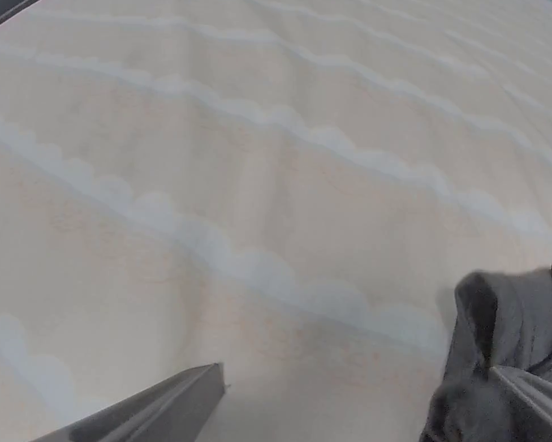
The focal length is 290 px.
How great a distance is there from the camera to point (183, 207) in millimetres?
130

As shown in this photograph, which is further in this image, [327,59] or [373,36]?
[373,36]

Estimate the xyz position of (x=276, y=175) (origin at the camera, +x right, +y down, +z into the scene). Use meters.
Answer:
(0.000, -0.021, 0.139)

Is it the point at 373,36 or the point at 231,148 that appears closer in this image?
the point at 231,148

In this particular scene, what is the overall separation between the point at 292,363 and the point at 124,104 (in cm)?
17.2

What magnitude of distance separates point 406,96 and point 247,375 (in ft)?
0.62

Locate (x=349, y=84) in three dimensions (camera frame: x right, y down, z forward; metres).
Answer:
(0.046, -0.092, 0.181)

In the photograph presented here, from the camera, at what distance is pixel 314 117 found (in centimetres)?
16.2

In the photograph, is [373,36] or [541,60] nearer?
[373,36]

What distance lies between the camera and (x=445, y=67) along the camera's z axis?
0.20m

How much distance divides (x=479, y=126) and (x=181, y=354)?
215 mm

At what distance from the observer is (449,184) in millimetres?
137

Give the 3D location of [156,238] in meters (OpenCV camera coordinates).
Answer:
(-0.050, 0.007, 0.122)

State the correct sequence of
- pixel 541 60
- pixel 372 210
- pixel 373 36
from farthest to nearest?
pixel 541 60
pixel 373 36
pixel 372 210

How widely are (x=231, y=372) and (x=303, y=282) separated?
0.04m

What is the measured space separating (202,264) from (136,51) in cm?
19.2

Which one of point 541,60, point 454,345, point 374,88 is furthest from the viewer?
point 541,60

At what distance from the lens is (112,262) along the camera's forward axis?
0.12 m

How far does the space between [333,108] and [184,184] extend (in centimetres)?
9.4

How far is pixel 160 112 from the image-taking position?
0.544 ft

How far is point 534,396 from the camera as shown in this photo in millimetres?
50

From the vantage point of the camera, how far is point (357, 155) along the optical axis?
0.479 ft

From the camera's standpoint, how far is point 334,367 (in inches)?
3.70
